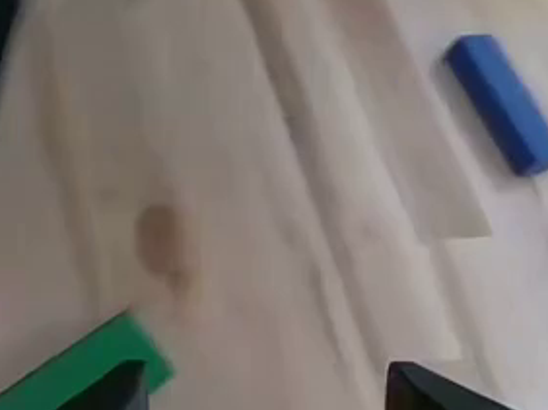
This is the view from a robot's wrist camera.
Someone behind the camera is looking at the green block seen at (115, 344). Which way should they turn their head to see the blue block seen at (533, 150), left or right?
right

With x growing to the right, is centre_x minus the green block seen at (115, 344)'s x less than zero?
no

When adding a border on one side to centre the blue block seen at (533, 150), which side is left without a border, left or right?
left

